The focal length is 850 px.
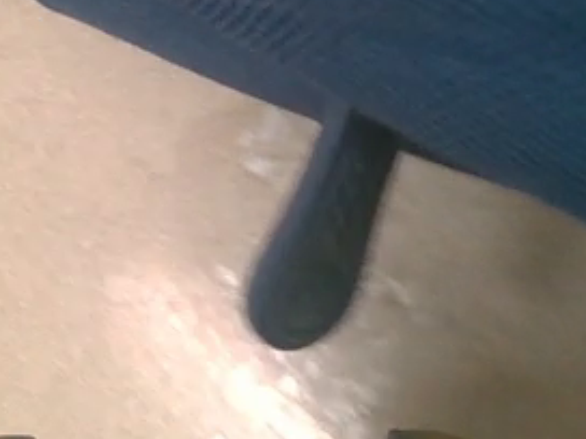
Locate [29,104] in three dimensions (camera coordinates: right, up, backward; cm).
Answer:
(-5.0, 2.2, -15.5)

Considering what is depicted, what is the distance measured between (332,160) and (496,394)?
4.3 cm

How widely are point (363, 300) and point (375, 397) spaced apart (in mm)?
13

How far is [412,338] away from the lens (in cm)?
11.8

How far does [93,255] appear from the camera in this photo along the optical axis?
14.6 cm

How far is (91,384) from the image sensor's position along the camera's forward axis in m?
0.146

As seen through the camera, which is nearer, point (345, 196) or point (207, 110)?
point (345, 196)

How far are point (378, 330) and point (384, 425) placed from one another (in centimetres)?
1.3

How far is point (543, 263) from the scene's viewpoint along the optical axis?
110 mm

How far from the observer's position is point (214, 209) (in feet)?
0.441

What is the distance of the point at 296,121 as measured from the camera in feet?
0.418

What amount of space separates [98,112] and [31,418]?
5.7 centimetres

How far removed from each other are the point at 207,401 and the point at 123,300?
0.023 meters

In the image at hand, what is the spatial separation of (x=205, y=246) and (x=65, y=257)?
0.031 meters

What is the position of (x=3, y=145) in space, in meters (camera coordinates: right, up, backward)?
(-0.056, 0.014, -0.158)

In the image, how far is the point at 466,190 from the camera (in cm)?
11.5

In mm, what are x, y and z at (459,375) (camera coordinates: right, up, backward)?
(22, -20, -115)

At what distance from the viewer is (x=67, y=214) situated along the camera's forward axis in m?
0.149

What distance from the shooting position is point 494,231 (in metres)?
0.113

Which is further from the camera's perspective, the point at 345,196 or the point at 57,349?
the point at 57,349
